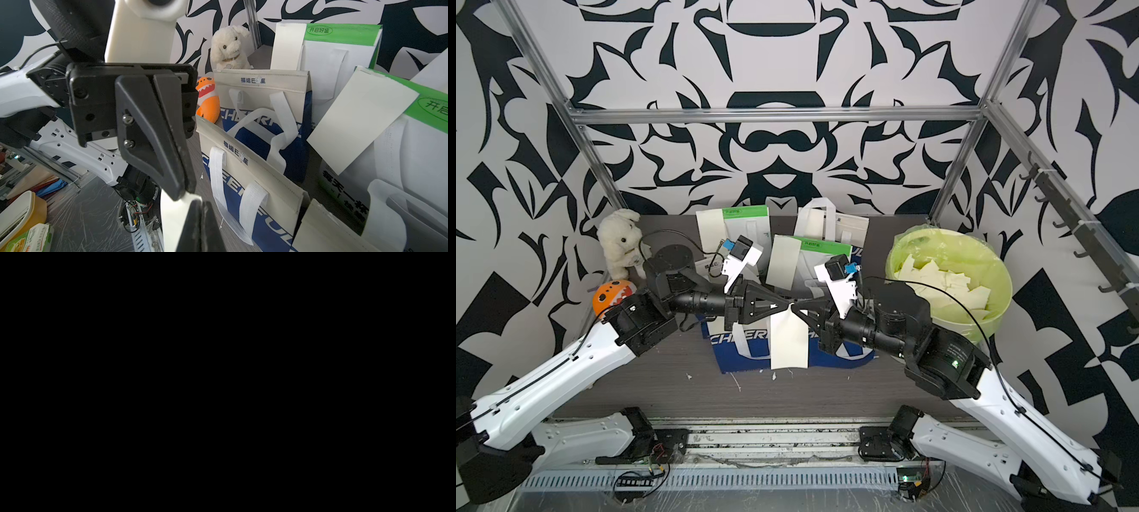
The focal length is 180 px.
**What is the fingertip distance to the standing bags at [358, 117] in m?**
Around 0.259 meters

